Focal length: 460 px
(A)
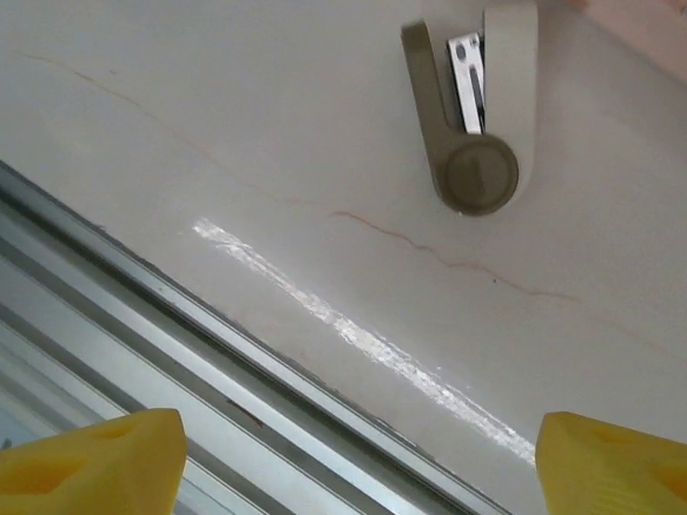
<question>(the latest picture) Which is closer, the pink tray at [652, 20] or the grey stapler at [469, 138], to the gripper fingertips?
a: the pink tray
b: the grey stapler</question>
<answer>b: the grey stapler</answer>
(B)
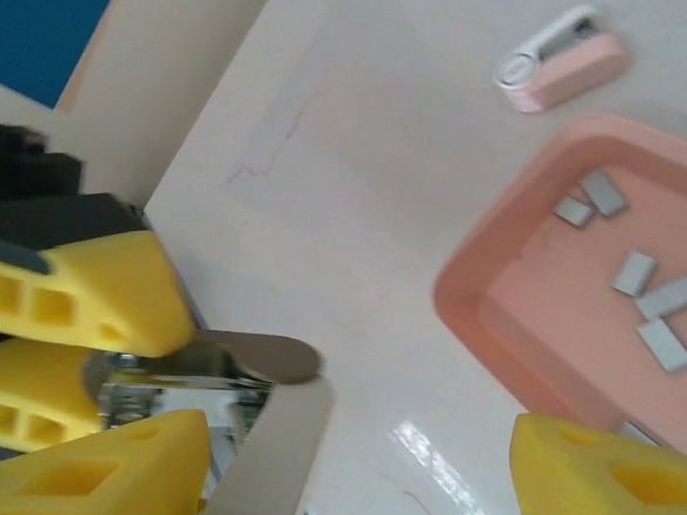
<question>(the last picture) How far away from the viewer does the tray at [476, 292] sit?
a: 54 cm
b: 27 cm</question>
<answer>b: 27 cm</answer>
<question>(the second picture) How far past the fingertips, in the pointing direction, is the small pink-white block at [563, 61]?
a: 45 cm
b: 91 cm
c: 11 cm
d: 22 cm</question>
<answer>d: 22 cm</answer>
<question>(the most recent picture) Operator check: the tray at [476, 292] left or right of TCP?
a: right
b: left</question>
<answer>a: right</answer>
